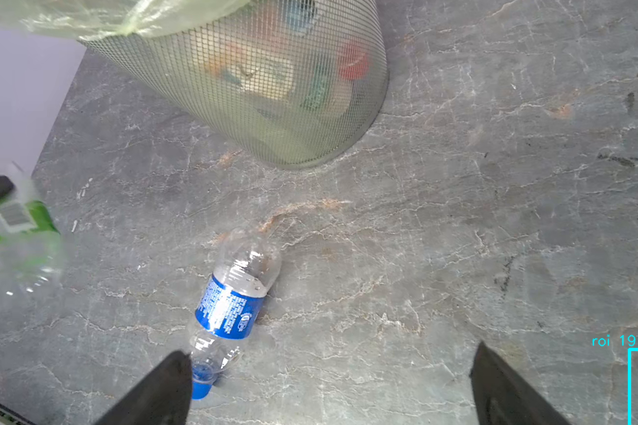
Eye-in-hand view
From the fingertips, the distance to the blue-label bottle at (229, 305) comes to 0.238 m.
